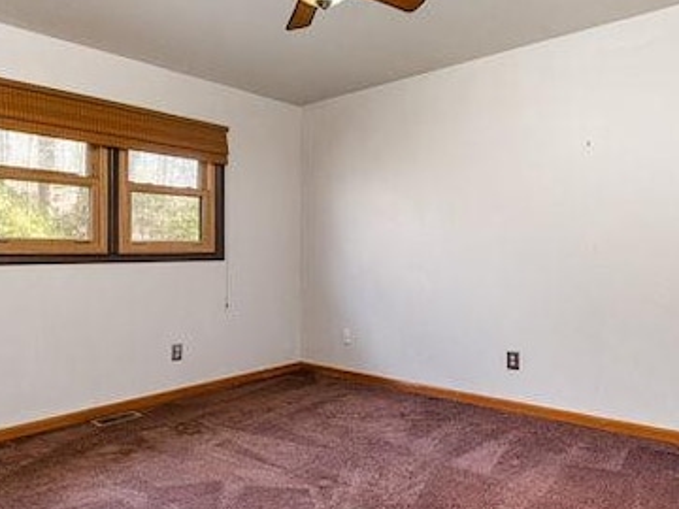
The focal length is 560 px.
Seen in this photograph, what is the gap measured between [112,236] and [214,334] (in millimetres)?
1127

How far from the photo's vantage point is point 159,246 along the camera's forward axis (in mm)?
4190

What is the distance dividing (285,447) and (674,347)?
228 cm

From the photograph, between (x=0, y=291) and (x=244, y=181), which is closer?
(x=0, y=291)

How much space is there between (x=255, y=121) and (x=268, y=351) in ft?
6.58

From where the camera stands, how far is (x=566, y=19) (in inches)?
129

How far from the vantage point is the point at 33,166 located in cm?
353

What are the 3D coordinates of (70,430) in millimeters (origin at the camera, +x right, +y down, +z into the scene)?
(-1663, 1092, 3528)

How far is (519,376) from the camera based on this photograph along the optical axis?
377cm

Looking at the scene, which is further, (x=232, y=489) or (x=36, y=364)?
(x=36, y=364)

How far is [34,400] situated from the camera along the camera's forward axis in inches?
138

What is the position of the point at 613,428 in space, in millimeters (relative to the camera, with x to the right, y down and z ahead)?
(1665, 1055, 3362)

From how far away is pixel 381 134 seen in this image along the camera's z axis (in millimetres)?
4577

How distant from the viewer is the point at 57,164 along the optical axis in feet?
12.0

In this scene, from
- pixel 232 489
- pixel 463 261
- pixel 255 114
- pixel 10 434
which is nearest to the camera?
pixel 232 489

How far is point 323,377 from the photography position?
487 cm

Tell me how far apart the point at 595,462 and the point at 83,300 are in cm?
323

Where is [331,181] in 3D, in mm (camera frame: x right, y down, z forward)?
(-70, -647, 4963)

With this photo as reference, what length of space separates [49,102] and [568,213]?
11.0 ft

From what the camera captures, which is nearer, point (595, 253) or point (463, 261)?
point (595, 253)

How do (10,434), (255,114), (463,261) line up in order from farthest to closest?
(255,114)
(463,261)
(10,434)

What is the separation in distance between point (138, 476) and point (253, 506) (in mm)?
707

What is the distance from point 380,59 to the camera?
394cm
